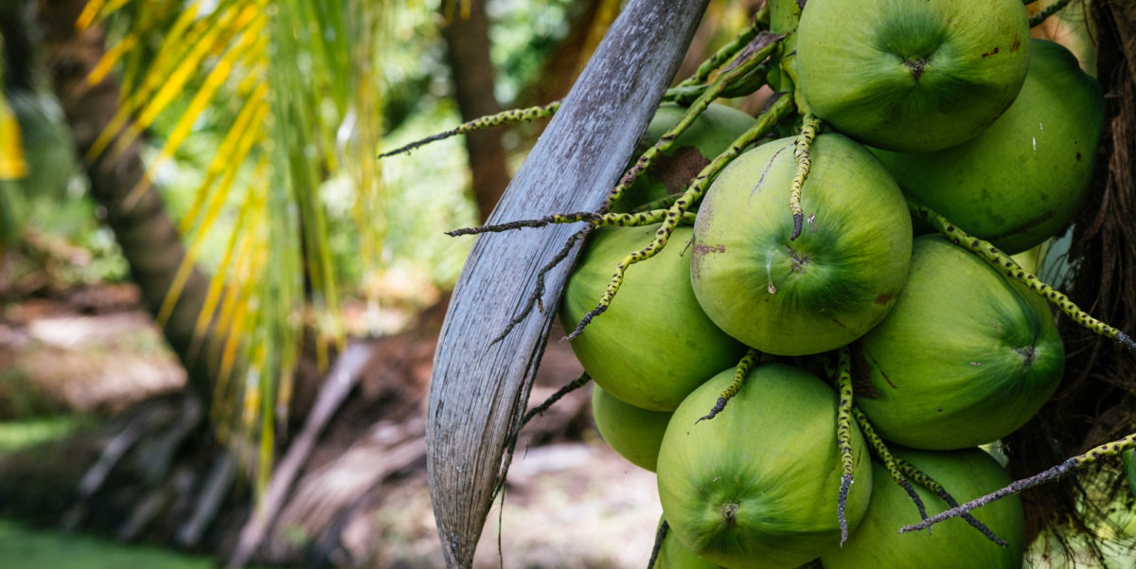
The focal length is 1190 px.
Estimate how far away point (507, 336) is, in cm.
102.5
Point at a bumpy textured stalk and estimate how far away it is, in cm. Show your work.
Location: (575, 218)
Edges: (445, 232), (693, 214)
Size in the image = √((693 − 445)² + (232 − 214)²) = 249 px
Real size ≈ 20.0 cm
Depth = focal length × real size ÷ size in the image = 1190 × 20.0 ÷ 249 = 95.6 cm
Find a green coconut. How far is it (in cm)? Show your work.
Location: (1018, 158)
Edges: (949, 220), (1100, 87)
Size in the image = √((1100 − 949)² + (220 − 87)²) = 201 px
Real size ≈ 16.6 cm
Depth = focal length × real size ÷ size in the image = 1190 × 16.6 ÷ 201 = 98.3 cm
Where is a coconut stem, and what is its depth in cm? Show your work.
Location: (686, 203)
Edges: (568, 336), (786, 96)
Size in the image = √((786 − 568)² + (336 − 96)²) = 324 px
Real size ≈ 26.9 cm
Depth = focal length × real size ÷ size in the image = 1190 × 26.9 ÷ 324 = 98.8 cm
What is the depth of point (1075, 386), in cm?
106.1
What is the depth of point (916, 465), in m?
0.988
